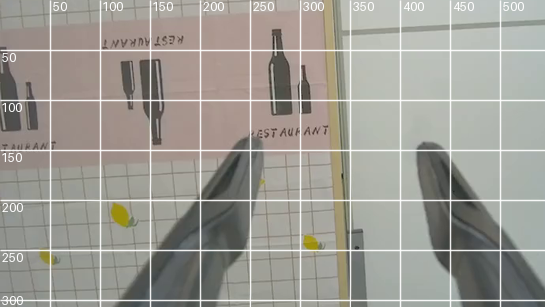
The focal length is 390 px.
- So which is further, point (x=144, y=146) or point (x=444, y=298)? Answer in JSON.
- {"estimate": "point (x=444, y=298)"}
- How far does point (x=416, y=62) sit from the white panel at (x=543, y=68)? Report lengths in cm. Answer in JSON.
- {"estimate_cm": 33.1}
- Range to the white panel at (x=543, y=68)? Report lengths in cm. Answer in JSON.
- {"estimate_cm": 90.8}
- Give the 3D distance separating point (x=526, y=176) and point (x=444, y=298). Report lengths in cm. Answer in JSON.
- {"estimate_cm": 39.5}
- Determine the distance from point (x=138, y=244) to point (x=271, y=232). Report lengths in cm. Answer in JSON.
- {"estimate_cm": 29.9}
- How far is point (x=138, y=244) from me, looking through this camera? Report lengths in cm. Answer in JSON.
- {"estimate_cm": 93.5}
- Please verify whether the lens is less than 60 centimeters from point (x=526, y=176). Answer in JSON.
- {"estimate": false}
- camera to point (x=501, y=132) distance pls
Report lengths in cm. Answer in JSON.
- {"estimate_cm": 95.2}
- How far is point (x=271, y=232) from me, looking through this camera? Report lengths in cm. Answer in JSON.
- {"estimate_cm": 88.7}
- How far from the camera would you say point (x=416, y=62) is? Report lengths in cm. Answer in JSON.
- {"estimate_cm": 95.0}
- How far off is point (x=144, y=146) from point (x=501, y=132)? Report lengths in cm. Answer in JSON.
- {"estimate_cm": 87.7}
